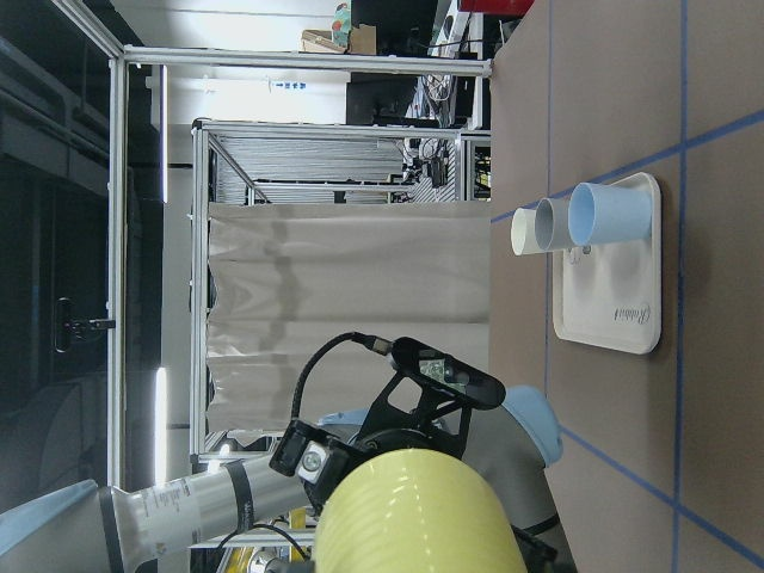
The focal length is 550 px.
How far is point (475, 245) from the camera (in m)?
1.999
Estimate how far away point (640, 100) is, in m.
0.698
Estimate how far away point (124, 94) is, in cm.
132.9
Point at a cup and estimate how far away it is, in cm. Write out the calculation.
Location: (605, 214)
Endpoints: (610, 185), (610, 241)
Size in the image = 241 - 185 = 56 px
True size ≈ 6.6 cm
Distance from the camera = focal length × true size / size in the image = 550 × 6.6 / 56 = 64.8 cm
